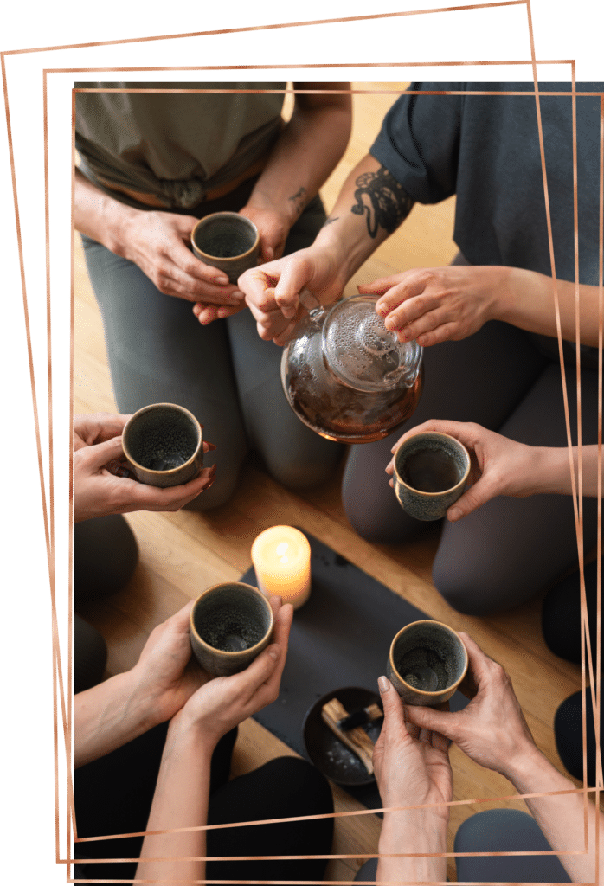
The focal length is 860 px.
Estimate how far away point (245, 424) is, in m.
1.05
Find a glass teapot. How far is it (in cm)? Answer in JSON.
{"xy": [350, 372], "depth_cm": 75.7}
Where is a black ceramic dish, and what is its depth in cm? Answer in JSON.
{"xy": [332, 745], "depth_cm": 102.8}
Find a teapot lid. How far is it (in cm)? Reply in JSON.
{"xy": [368, 347], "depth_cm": 76.5}
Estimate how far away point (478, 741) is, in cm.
83.9
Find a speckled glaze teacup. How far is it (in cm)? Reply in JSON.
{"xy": [229, 627], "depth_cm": 83.7}
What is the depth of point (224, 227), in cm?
96.9
